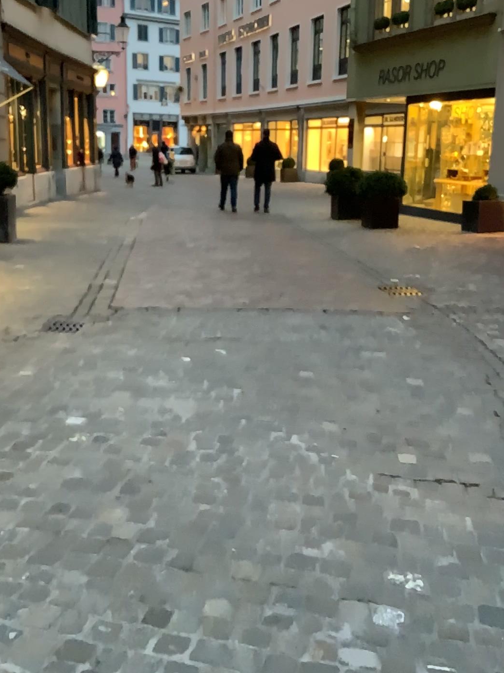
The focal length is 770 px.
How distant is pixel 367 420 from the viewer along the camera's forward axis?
378cm

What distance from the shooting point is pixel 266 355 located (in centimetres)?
478

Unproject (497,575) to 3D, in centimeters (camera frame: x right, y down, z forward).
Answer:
(77, 75, 246)

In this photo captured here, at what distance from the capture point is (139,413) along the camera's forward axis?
375 centimetres

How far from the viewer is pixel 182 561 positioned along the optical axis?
2.47 meters

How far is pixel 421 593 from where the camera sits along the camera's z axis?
7.68ft

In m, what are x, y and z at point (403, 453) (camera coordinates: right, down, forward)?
(0.66, 0.51, 3.40)

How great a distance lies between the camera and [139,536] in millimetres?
2614

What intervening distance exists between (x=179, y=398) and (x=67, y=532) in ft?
4.60

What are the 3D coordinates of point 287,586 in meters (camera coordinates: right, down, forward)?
(0.11, 0.75, 2.35)

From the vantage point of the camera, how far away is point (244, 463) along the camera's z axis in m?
3.22

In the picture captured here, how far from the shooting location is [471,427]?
375 centimetres

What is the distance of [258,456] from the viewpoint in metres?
3.30
